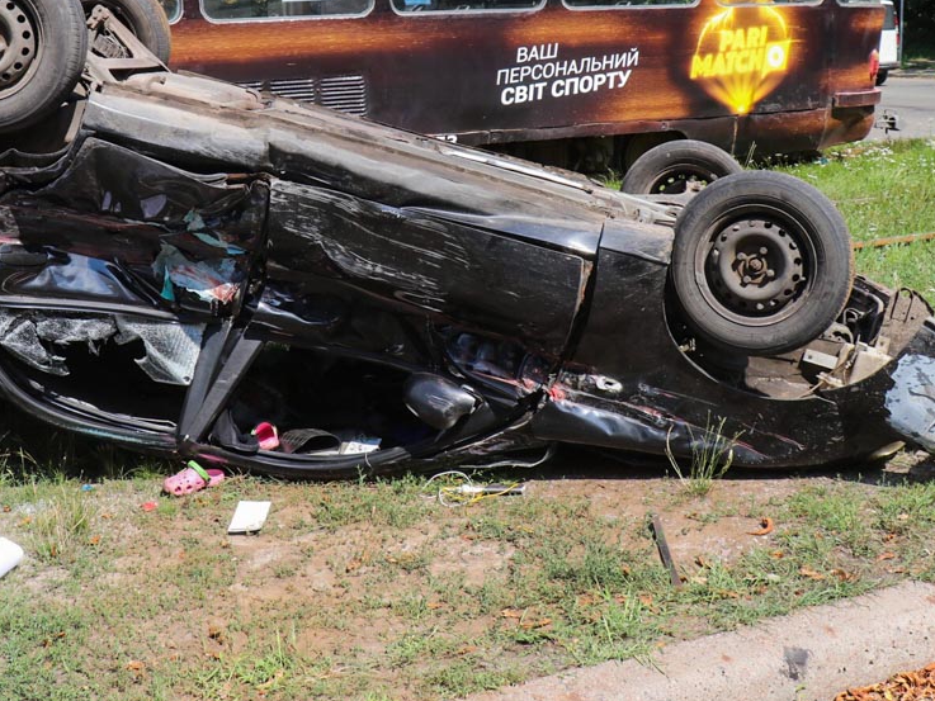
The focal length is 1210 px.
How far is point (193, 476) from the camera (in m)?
4.57
